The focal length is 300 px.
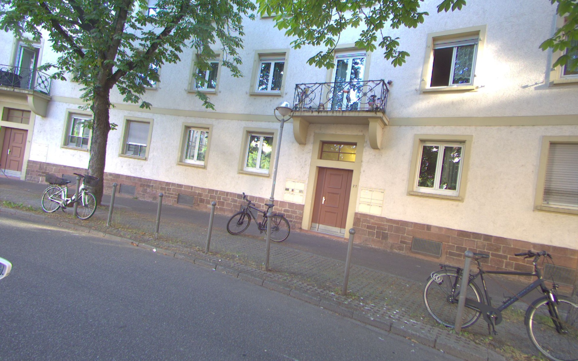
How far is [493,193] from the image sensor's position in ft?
25.7

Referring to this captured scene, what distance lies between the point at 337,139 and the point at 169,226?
596 centimetres

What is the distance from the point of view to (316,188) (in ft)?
35.0

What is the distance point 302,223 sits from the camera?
10510 millimetres

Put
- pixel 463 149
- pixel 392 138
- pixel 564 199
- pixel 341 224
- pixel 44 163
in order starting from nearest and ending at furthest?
pixel 564 199 → pixel 463 149 → pixel 392 138 → pixel 341 224 → pixel 44 163

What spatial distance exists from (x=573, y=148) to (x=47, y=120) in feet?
64.1

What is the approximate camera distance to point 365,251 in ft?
28.2

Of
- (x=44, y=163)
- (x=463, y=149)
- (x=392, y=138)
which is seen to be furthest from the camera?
(x=44, y=163)

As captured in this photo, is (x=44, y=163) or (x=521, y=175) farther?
(x=44, y=163)

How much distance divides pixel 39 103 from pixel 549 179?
19168 millimetres

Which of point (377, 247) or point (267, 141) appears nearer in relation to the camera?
point (377, 247)

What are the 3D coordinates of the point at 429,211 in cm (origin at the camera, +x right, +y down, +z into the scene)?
(403, 63, 864)

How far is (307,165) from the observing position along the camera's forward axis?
1064 cm

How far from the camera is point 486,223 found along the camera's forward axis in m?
7.84

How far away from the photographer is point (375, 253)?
8437 millimetres

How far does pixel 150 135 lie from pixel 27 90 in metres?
5.59

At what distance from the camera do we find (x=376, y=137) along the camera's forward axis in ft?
29.5

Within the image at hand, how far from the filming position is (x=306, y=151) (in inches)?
422

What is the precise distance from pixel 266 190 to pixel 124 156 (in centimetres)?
695

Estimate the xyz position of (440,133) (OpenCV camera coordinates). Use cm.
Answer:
(437, -153, 863)

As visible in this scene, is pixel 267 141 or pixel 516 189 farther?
pixel 267 141

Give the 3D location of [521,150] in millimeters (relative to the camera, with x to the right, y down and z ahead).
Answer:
(5913, -944, 7588)

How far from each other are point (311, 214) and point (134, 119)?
9.07 metres
